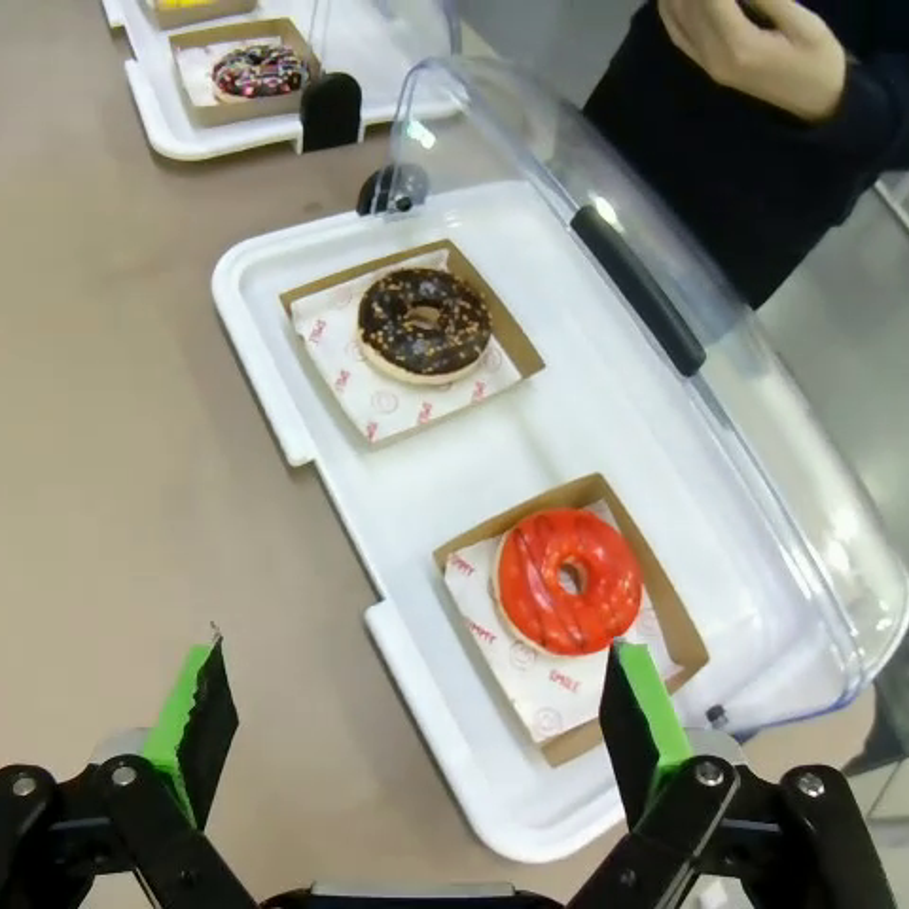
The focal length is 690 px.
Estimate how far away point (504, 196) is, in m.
0.546
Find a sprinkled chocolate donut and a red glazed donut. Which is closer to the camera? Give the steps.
Sprinkled chocolate donut: pixel (260, 71), depth ≈ 54.1 cm
Red glazed donut: pixel (555, 544), depth ≈ 40.2 cm
Depths: 40.2 < 54.1
Closer: red glazed donut
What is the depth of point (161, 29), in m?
0.608
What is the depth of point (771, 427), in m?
0.293
